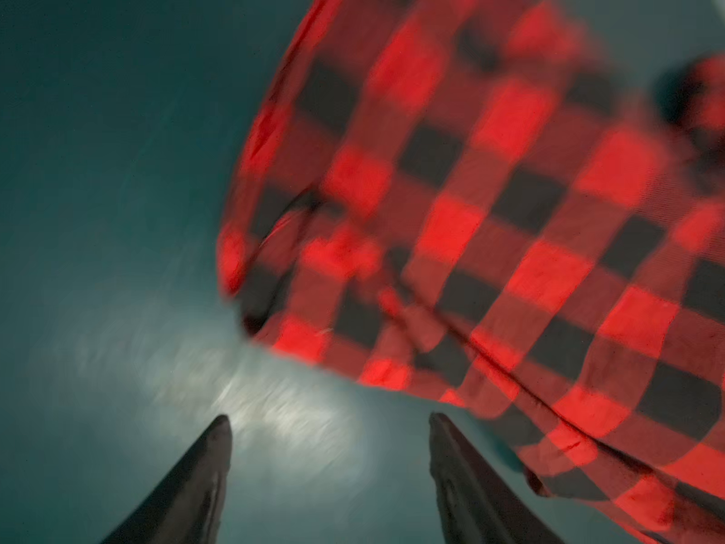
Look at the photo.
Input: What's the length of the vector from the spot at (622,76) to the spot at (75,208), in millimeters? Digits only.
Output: 420
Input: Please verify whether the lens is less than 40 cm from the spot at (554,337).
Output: yes
